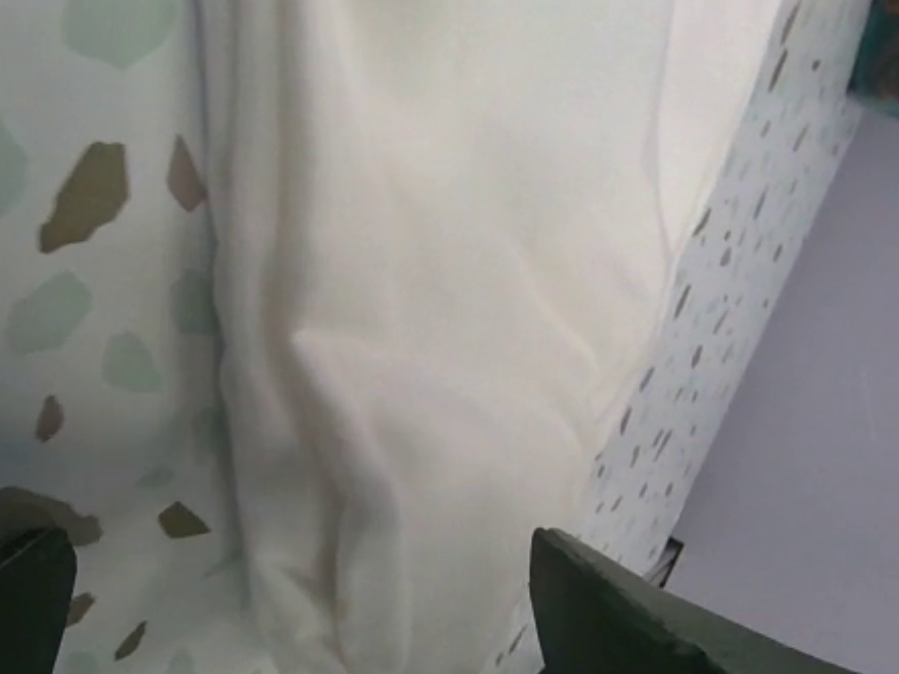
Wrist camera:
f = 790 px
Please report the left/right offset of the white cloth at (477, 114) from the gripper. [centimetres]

3.8 to the right

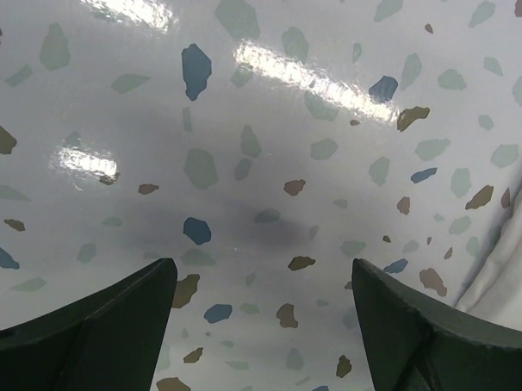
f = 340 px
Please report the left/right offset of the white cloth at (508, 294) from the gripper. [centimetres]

15.6 to the right

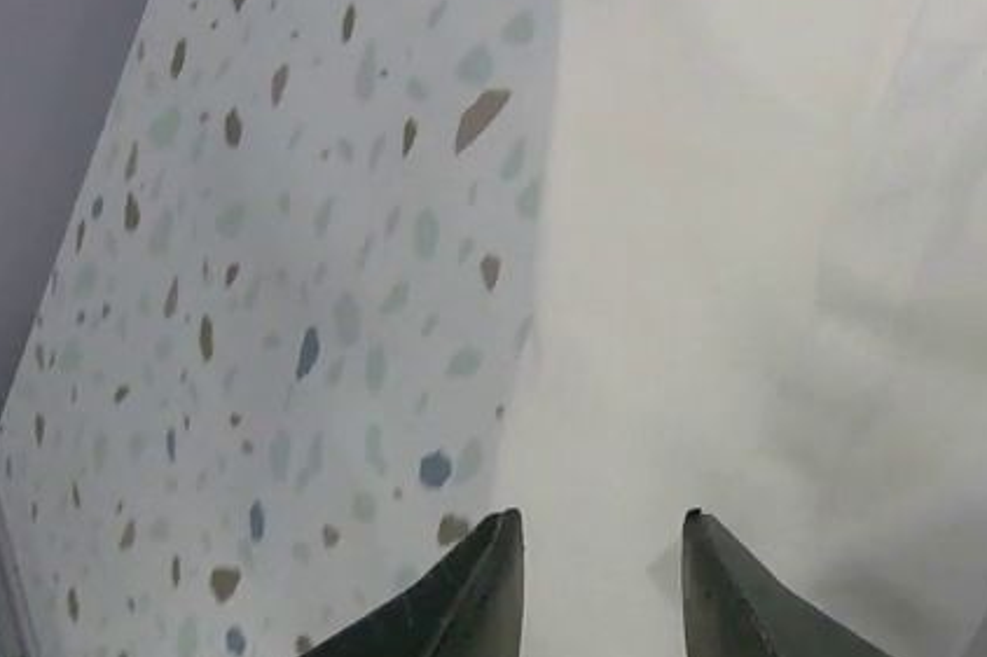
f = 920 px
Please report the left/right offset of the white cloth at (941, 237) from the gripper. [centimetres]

7.0 to the right

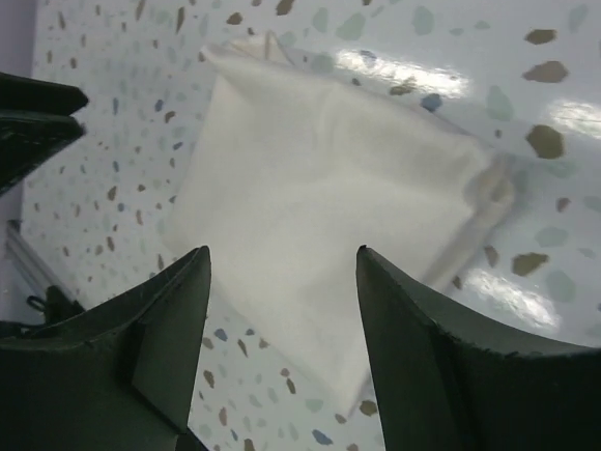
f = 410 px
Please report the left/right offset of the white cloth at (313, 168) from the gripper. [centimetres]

2.2 to the right

